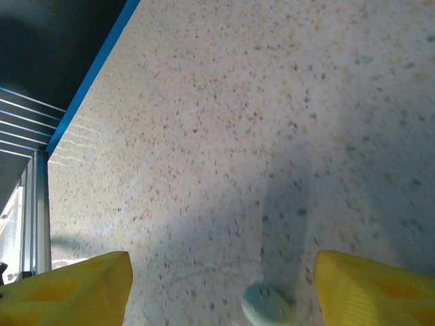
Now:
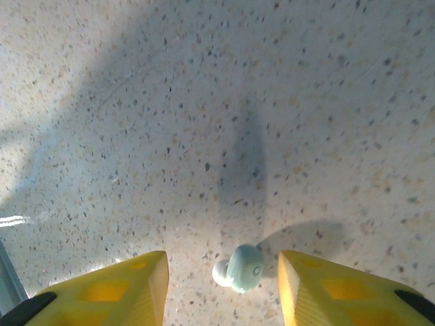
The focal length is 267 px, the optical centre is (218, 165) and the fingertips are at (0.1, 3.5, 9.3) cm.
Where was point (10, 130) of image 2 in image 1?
[89, 245]
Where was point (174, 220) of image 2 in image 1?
out of view
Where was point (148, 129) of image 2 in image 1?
out of view
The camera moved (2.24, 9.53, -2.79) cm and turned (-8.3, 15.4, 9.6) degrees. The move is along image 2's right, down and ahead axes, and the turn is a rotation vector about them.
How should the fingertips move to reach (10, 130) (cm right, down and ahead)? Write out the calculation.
Same point in image 1: (89, 245)
Lens distortion: small
Corrected for the turn = (89, 245) rotated by (8.3, -15.4, -9.6) degrees = (9, 244)
Parallax in y = 244 - 130 = 114 px
Pixels from centre = 244 - 165 = 79 px
Depth = (focal length * move down - pixels from centre * move ahead) / parallax = (267 * 9.53 - 79 * (-2.79)) / 114 = (2544.51 - (-220.41)) / 114 = 2764.92 / 114 = 24.3 cm
Right of the camera ≈ -19.2 cm
Down from the camera ≈ -3.2 cm
Offset = (right, down, depth) - fingertips = (-19.2, -3.2, 24.3) - (0.1, 3.5, 9.3) = (-19.3, -6.7, 15.0) cm
Between the fingers? no
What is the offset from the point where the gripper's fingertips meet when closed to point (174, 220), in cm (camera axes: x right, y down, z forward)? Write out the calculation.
Same point in image 1: out of view, so can't triangulate
Depth ≈ 15.1 cm
Right of the camera = (x - centre x) * depth / focal length = (174 - 218) * 15.1 / 267 = -2.5 cm
Down from the camera = (y - centre y) * depth / focal length = (220 - 165) * 15.1 / 267 = 3.1 cm
Offset = (right, down, depth) - fingertips = (-2.5, 3.1, 15.1) - (0.1, 3.5, 9.3) = (-2.6, -0.4, 5.8) cm
Between the fingers? no
